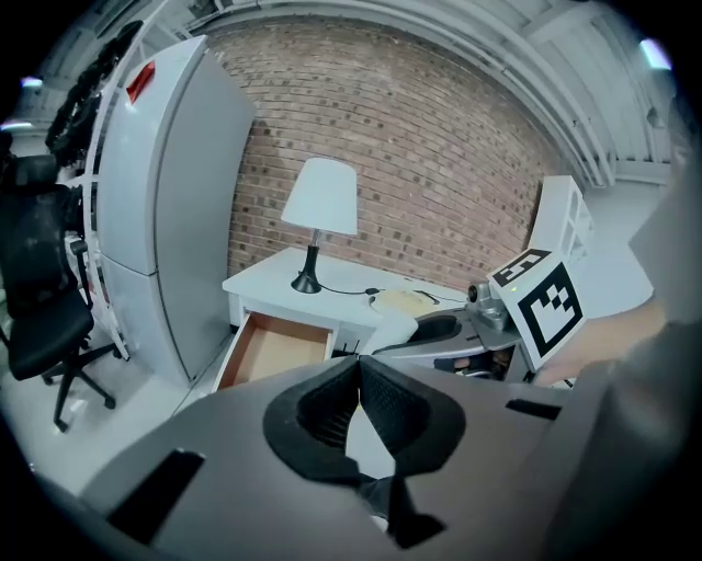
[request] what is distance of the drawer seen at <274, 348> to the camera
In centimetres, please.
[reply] 53.3
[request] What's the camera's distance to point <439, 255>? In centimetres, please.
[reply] 103.4
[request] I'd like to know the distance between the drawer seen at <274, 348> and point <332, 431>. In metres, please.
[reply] 0.561
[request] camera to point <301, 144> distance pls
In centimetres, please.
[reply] 75.1
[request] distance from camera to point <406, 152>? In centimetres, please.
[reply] 80.2
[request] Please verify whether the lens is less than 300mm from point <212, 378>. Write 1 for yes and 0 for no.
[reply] 0
